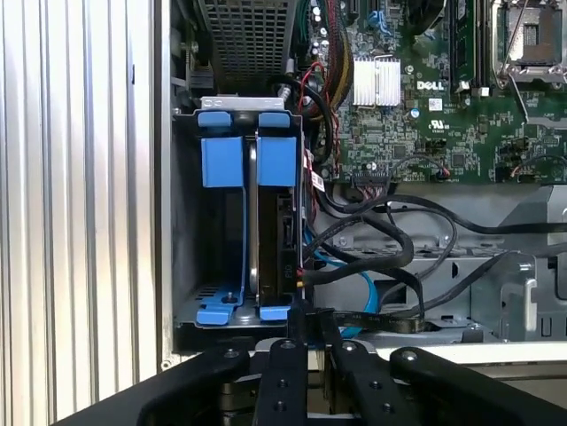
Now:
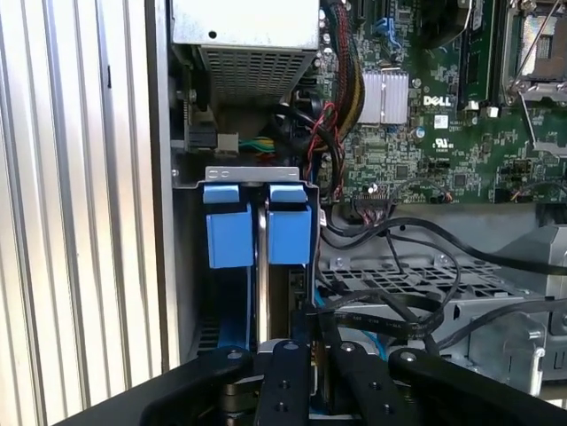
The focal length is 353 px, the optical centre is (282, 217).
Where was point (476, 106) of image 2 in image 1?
[466, 86]
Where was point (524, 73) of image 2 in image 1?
[513, 58]
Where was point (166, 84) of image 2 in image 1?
[169, 21]
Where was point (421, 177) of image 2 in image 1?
[418, 155]
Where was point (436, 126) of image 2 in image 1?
[431, 108]
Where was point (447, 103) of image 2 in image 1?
[440, 87]
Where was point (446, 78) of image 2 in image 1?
[437, 65]
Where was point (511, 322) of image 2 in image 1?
[505, 264]
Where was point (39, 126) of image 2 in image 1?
[71, 114]
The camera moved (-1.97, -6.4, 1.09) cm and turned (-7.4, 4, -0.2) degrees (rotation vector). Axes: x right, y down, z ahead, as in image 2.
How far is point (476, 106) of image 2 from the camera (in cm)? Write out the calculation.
Same point in image 1: (466, 86)
Lens distortion: small
Without the rotation = (466, 86) rotated by (7.4, -4, 0.2) degrees = (446, 37)
Disparity in y = 37 - 106 = -69 px
Pixels from centre = 37 - 217 = -180 px
Depth = (focal length * move down - pixels from centre * move ahead) / disparity = (353 * (-6.4) - (-180) * 1.09) / (-69) = (-2259.2 - (-196.2)) / (-69) = -2063 / (-69) = 29.9 cm
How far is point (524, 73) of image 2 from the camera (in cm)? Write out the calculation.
Same point in image 1: (513, 58)
Lens distortion: small
Without the rotation = (513, 58) rotated by (7.4, -4, 0.2) degrees = (494, 9)
Disparity in y = 9 - 73 = -64 px
Pixels from centre = 9 - 217 = -208 px
Depth = (focal length * move down - pixels from centre * move ahead) / disparity = (353 * (-6.4) - (-208) * 1.09) / (-64) = (-2259.2 - (-226.72)) / (-64) = -2032.48 / (-64) = 31.8 cm
